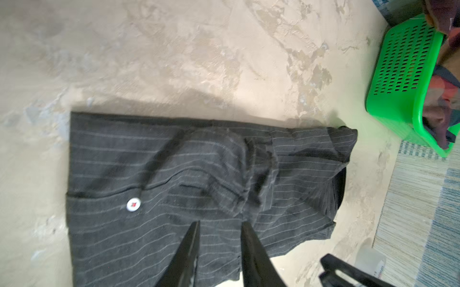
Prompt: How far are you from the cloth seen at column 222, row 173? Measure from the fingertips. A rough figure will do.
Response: Approx. 7 centimetres

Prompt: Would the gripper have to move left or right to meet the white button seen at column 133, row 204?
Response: Left

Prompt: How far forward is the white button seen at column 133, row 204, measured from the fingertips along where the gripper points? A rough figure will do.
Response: Approx. 5 centimetres

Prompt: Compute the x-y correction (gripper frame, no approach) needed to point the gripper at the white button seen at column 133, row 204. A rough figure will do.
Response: Left by 9 centimetres and down by 4 centimetres

